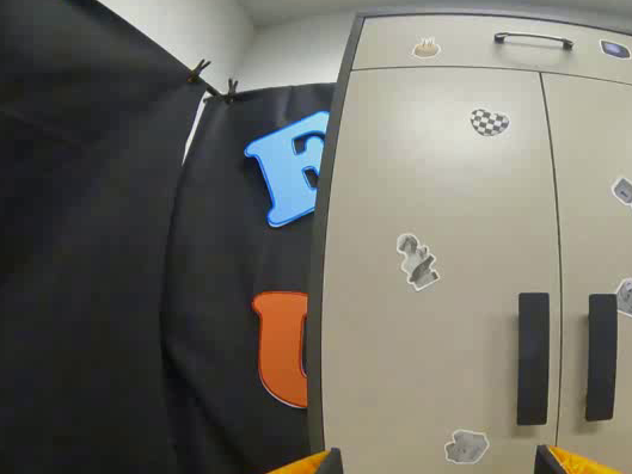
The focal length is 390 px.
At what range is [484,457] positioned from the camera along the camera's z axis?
0.930 feet

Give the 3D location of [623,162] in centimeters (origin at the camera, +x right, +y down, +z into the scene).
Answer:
(32.8, -11.1, 31.4)

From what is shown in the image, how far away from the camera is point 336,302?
1.237 feet

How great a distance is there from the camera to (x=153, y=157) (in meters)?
0.865

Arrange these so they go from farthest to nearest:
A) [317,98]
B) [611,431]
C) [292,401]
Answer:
[317,98], [292,401], [611,431]

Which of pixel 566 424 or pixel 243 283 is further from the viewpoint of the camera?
pixel 243 283

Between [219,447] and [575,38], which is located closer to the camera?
[575,38]

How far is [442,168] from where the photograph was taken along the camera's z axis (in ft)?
1.247

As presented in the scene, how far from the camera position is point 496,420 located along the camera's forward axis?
0.953 ft

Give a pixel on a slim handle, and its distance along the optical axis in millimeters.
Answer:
[534,38], 397 millimeters

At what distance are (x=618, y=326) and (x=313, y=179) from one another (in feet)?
2.511

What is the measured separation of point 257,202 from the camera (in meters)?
0.952

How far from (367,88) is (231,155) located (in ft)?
2.112

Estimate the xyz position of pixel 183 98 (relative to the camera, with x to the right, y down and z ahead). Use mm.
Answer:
(-400, -430, 945)

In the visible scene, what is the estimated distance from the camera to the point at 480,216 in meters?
0.352

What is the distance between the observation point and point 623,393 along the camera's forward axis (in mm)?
250

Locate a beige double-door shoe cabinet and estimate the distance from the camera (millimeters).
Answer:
(527, 247), 327 millimeters

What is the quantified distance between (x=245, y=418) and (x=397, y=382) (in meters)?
0.601

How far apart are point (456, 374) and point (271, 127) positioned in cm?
89.8
